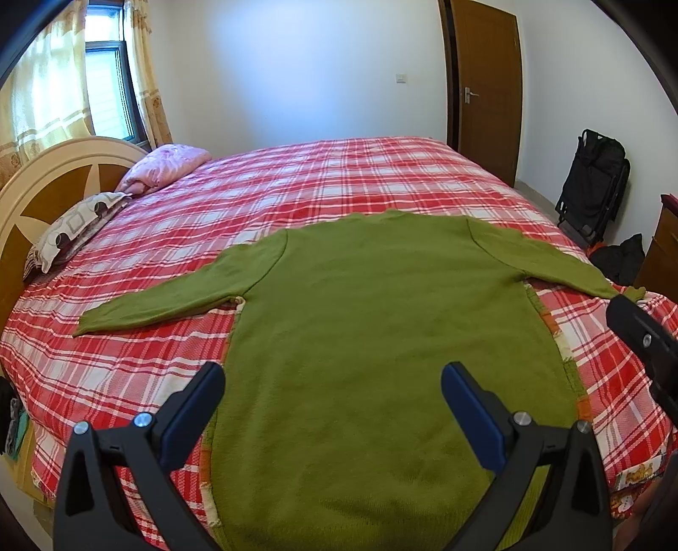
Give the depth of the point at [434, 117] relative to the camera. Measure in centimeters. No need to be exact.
191 centimeters
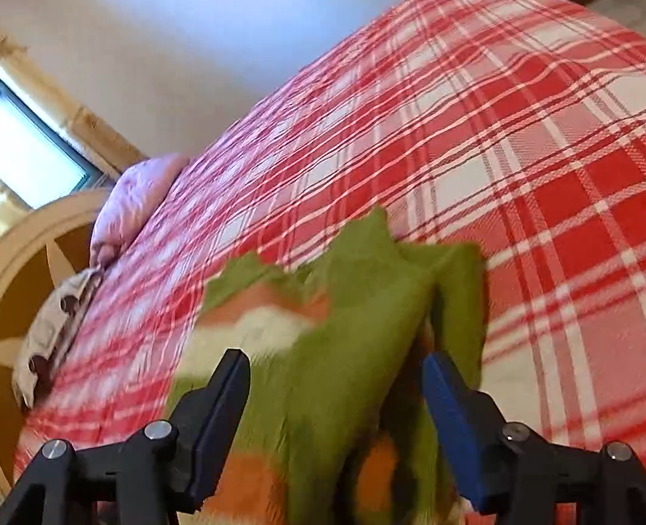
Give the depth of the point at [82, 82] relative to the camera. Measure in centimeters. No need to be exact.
186 centimeters
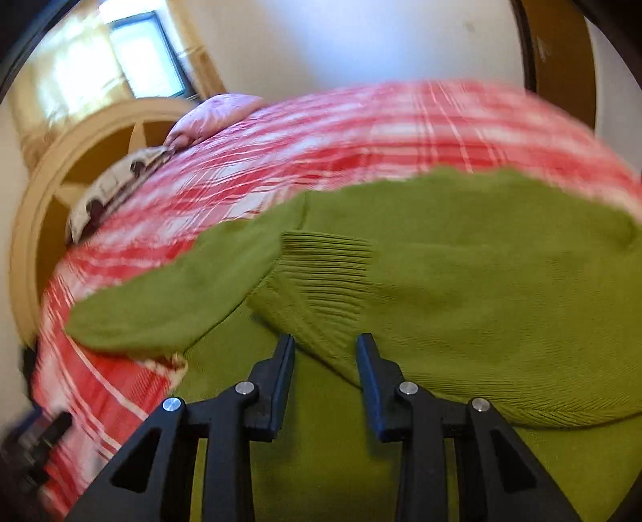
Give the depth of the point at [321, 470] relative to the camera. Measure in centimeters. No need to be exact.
9 centimeters
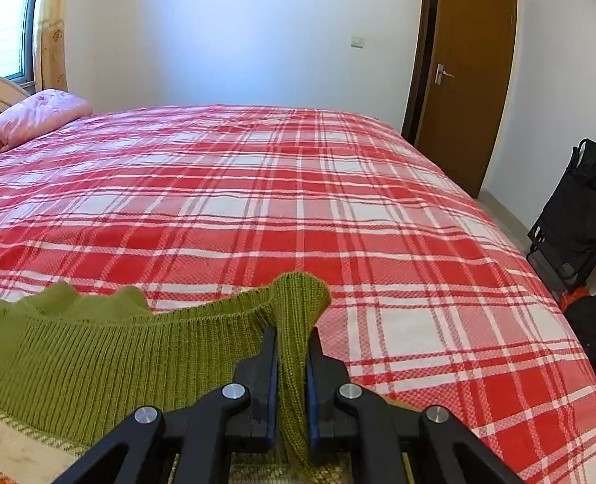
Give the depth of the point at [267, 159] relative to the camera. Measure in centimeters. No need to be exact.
45 centimeters
